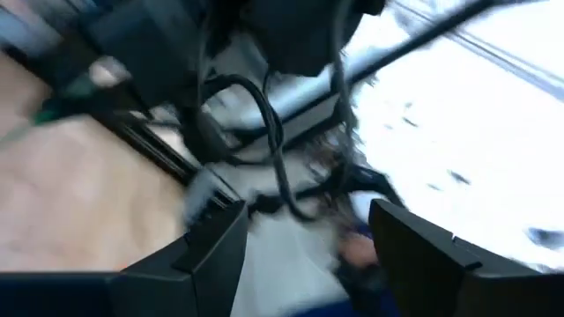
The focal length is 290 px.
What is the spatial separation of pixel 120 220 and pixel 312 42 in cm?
47.2

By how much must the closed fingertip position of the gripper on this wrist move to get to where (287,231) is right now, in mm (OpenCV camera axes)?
(33, 917, 3708)

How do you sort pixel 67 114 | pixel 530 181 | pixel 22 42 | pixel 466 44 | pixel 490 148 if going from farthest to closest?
pixel 466 44 > pixel 490 148 > pixel 530 181 > pixel 22 42 > pixel 67 114

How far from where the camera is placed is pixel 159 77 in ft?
0.534

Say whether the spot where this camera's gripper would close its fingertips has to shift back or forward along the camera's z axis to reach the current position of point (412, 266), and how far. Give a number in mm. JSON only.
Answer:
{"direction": "back", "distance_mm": 32}

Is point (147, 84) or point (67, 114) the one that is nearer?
point (147, 84)

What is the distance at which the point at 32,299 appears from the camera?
37mm

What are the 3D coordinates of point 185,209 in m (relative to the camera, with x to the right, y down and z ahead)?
(-0.232, 0.113, 0.669)

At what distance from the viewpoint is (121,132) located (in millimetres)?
595

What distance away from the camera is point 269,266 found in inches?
110.31

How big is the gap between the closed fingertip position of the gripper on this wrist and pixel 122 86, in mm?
160

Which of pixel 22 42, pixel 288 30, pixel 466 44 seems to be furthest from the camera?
pixel 466 44

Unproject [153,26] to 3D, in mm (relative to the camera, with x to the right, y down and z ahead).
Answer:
(-67, -69, 145)

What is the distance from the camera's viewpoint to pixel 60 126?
0.476 metres

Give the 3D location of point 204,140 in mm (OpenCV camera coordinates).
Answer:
(-64, -16, 226)

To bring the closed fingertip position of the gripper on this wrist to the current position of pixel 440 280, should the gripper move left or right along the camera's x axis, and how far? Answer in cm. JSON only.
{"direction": "right", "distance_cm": 2.6}

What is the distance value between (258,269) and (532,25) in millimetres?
3488

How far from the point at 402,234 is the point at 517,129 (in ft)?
12.557

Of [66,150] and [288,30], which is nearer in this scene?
[288,30]

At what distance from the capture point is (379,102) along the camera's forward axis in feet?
13.522

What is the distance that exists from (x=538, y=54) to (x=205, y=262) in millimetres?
3750

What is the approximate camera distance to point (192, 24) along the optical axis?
0.569ft

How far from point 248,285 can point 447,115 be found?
302.2 cm

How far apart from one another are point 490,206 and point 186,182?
338.2cm

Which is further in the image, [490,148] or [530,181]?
[490,148]

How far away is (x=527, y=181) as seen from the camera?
2.876 m

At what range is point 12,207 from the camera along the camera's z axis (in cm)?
35.1
